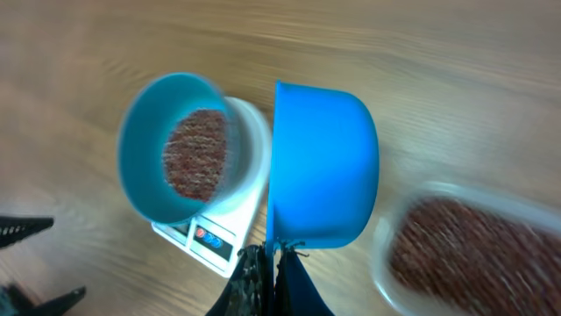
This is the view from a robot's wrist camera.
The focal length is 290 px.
(1) In this wrist-cam shot, is the scale near (211, 238) right of the fingers? Yes or no?
Solution: no
(2) If the hand keeps moving straight where it points, how far until the fingertips are level with the scale near (211, 238) in millimeters? A rough figure will do. Digits only.
Solution: 224
